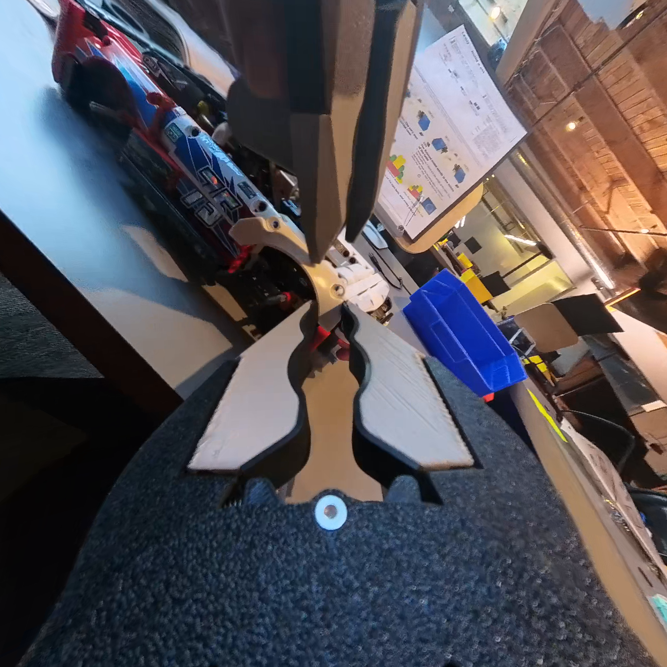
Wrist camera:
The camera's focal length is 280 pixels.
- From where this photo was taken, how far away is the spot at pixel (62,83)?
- 17.6 cm
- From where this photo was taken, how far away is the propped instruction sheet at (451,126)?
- 60.3 cm
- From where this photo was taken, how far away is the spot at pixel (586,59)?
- 380.6 cm
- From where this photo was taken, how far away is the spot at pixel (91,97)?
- 18.2 cm
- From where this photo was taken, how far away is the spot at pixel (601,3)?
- 211.0 cm
